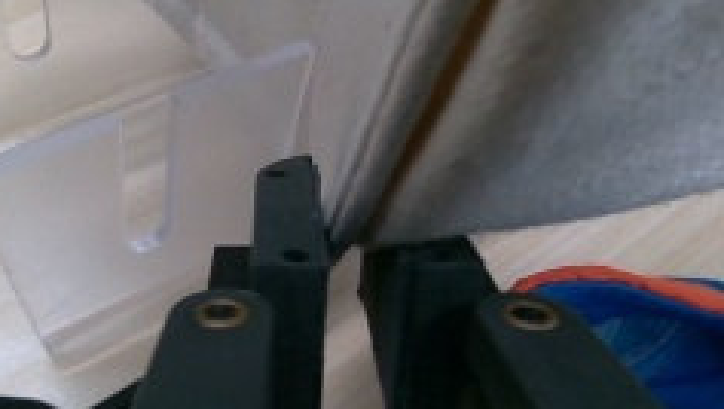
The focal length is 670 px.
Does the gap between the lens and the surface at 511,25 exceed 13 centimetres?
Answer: no
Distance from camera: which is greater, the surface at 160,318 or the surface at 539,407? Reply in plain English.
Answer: It's the surface at 160,318.
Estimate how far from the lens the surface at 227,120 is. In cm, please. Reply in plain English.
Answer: Roughly 11.5 centimetres.
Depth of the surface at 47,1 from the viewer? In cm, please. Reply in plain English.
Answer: It's about 15.3 centimetres away.
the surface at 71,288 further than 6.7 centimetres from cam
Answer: yes
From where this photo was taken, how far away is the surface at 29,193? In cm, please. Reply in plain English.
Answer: 10.3 centimetres, roughly.
